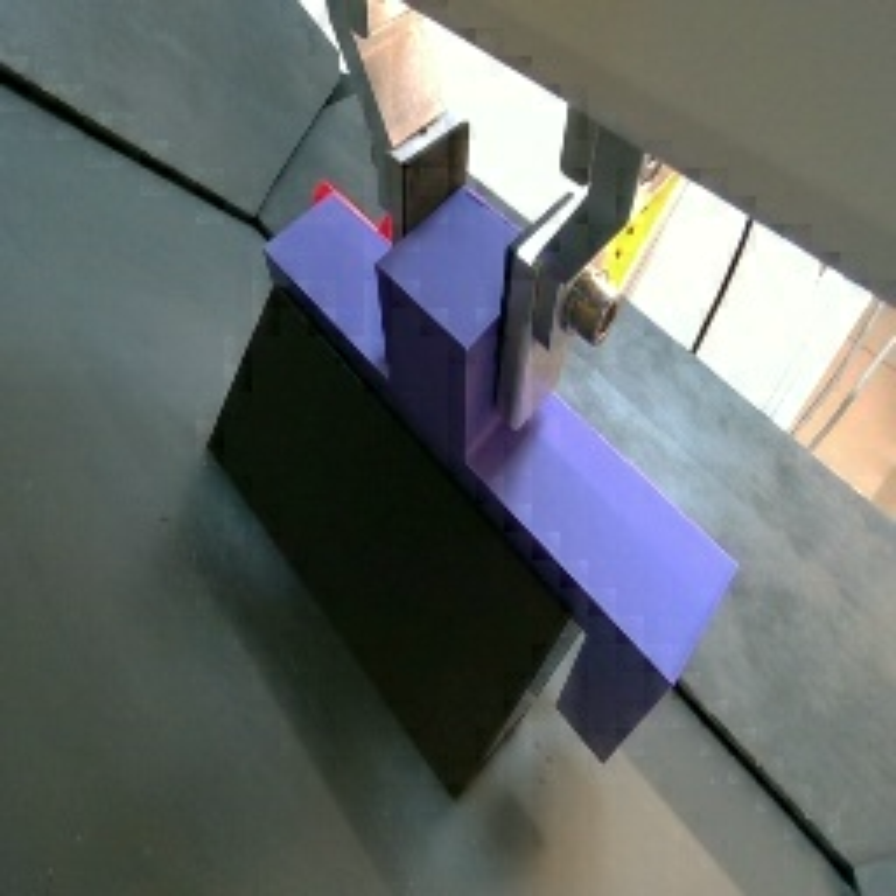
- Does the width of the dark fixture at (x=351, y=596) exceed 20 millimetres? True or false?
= true
